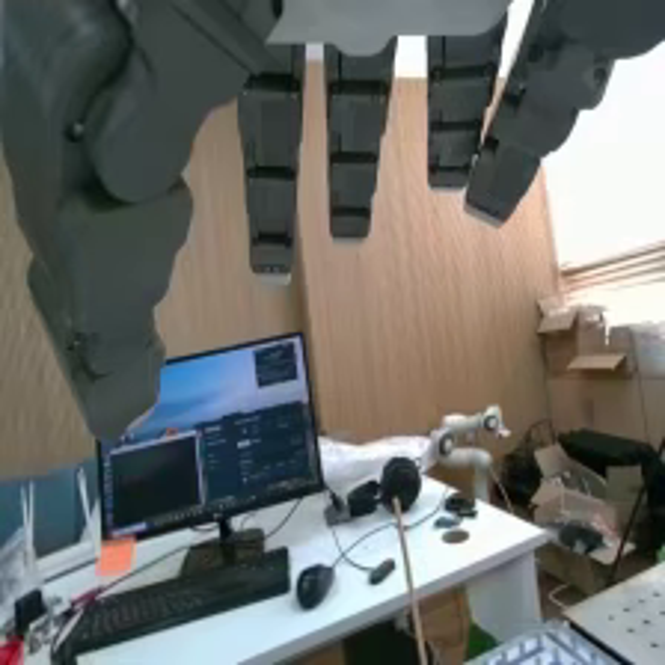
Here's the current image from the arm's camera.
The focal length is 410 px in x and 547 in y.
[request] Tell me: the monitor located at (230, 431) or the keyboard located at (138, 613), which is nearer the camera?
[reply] the keyboard
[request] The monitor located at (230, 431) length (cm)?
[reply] 53.4cm
